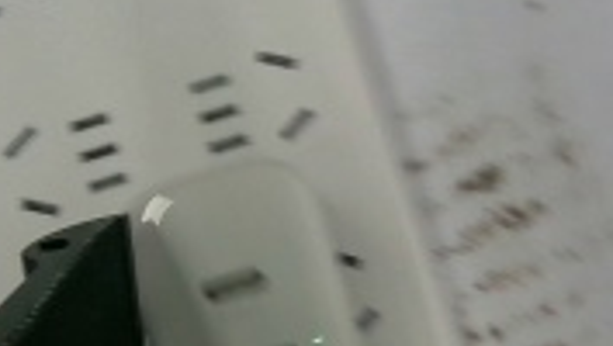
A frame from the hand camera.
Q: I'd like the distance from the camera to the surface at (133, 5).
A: Around 0.157 m.
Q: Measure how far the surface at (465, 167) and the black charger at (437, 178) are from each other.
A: I can't spot any black charger.
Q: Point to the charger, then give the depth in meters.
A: (251, 337), 0.137 m
